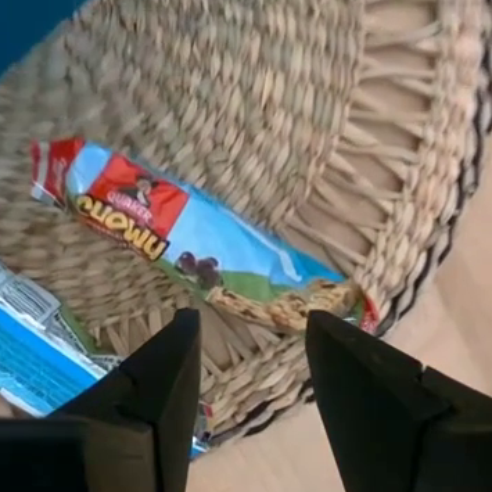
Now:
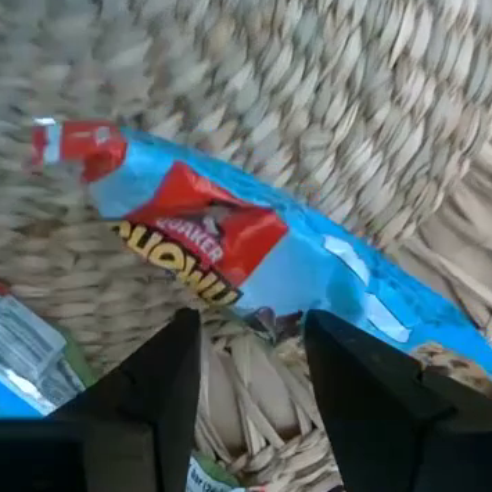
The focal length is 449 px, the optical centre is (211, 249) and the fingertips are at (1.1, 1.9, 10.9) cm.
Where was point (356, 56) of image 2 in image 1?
[238, 103]
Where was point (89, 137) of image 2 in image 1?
[64, 143]
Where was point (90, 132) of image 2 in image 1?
[65, 141]
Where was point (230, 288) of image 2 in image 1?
[160, 240]
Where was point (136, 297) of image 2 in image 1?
[107, 272]
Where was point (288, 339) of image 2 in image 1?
[214, 287]
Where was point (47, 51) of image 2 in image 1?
[38, 114]
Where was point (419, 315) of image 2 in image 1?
[304, 267]
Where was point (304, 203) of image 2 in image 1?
[215, 198]
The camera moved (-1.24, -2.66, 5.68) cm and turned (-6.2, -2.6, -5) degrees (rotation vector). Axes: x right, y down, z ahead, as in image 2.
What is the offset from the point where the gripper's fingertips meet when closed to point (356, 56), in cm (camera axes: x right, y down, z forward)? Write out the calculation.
Same point in image 1: (238, 103)
Lens distortion: small
Without the rotation = (238, 103) rotated by (6.2, 2.6, 5) degrees = (276, 50)
Disparity in x = 276 − 356 = -80 px
Pixels from centre = 276 − 211 = 65 px
Depth = (focal length × move right − pixels from centre × move ahead) ÷ disparity = (449 × (-1.24) − 65 × 5.68) ÷ (-80) = (-556.76 − 369.2) ÷ (-80) = -925.96 ÷ (-80) = 11.6 cm
Right of the camera = (x − centre x) × depth ÷ focal length = (356 − 211) × 11.6 ÷ 449 = 3.7 cm
Down from the camera = (y − centre y) × depth ÷ focal length = (56 − 249) × 11.6 ÷ 449 = -5.0 cm
Offset = (right, down, depth) − fingertips = (3.7, -5.0, 11.6) − (1.1, 1.9, 10.9) = (2.6, -6.9, 0.7) cm
Would closing now pinch that exact spot? no
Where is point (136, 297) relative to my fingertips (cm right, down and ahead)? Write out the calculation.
Same point in image 1: (107, 272)
Lens distortion: small
Without the rotation = (107, 272) rotated by (6.2, 2.6, 5) degrees = (129, 215)
Disparity in y = 215 − 297 = -82 px
Pixels from centre = 215 − 249 = -34 px
Depth = (focal length × move down − pixels from centre × move ahead) ÷ disparity = (449 × (-2.66) − (-34) × 5.68) ÷ (-82) = (-1194.34 − (-193.12)) ÷ (-82) = -1001.22 ÷ (-82) = 12.2 cm
Right of the camera = (x − centre x) × depth ÷ focal length = (136 − 211) × 12.2 ÷ 449 = -2.0 cm
Down from the camera = (y − centre y) × depth ÷ focal length = (297 − 249) × 12.2 ÷ 449 = 1.3 cm
Offset = (right, down, depth) − fingertips = (-2.0, 1.3, 12.2) − (1.1, 1.9, 10.9) = (-3.1, -0.6, 1.3) cm
Would closing now pinch that exact spot? maybe
